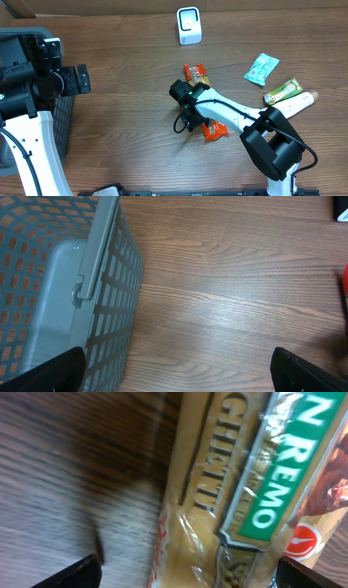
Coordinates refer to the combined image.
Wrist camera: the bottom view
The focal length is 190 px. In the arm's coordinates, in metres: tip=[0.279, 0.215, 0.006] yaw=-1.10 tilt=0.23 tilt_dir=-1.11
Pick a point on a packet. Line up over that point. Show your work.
Packet: at (237, 496)
Going straight down, the gripper lands at: (187, 565)
Offset right in the image ≈ 0.015 m
Offset up in the image ≈ 0.043 m
Image right, in the arm's axes = (cos(yaw), sin(yaw)) = (cos(-1.10), sin(-1.10)) = (0.454, -0.891)
Image up, in the arm's axes = (-sin(yaw), cos(yaw)) = (0.891, 0.454)
Move = offset right × image right + offset up × image up = 0.015 × (0.454, -0.891) + 0.043 × (0.891, 0.454) = (0.045, 0.006) m
Target = tip + move = (0.279, 0.215) + (0.045, 0.006) = (0.324, 0.221) m
Length of the move = √(0.045² + 0.006²) = 0.045 m
Lined up to begin with (within 0.02 m)? 0.045 ≥ 0.02, so no
